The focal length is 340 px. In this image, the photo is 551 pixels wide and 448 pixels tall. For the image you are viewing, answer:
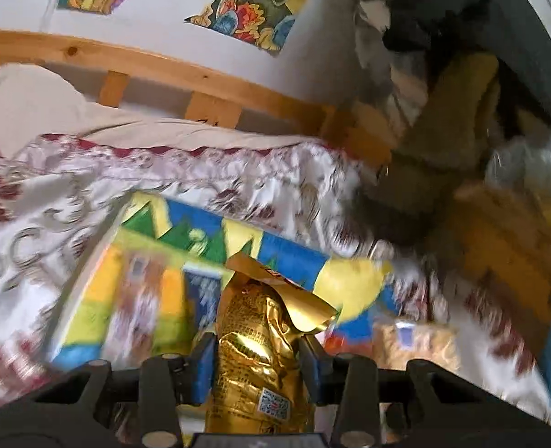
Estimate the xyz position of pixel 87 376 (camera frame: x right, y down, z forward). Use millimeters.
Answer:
(-53, 42, 77)

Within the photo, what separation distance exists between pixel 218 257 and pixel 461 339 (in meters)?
0.318

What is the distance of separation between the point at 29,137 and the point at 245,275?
49.1 cm

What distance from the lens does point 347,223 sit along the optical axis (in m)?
0.537

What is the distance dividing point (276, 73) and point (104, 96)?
0.396m

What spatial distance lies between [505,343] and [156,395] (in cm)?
42.7

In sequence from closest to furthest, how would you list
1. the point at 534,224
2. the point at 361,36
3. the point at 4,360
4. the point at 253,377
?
the point at 253,377 → the point at 4,360 → the point at 534,224 → the point at 361,36

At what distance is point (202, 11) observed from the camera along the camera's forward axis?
0.618 meters

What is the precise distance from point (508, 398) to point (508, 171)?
273 mm

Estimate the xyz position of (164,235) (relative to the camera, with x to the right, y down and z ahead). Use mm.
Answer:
(-129, 12, 381)

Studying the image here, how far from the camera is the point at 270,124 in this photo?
30.10 inches

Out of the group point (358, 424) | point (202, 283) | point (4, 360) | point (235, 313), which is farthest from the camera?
point (202, 283)

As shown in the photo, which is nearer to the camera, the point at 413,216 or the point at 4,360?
the point at 4,360

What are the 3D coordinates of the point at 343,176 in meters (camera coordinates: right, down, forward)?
(0.118, -0.083, 0.577)

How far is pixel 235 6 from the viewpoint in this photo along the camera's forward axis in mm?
637

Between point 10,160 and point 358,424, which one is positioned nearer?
point 358,424

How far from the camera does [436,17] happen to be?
15.66 inches

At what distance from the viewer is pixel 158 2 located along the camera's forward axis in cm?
57.1

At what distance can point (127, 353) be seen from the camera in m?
0.218

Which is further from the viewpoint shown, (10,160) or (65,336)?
(10,160)

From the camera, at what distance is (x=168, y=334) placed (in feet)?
0.908

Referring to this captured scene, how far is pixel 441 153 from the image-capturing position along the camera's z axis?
1.433ft

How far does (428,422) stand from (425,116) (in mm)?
490
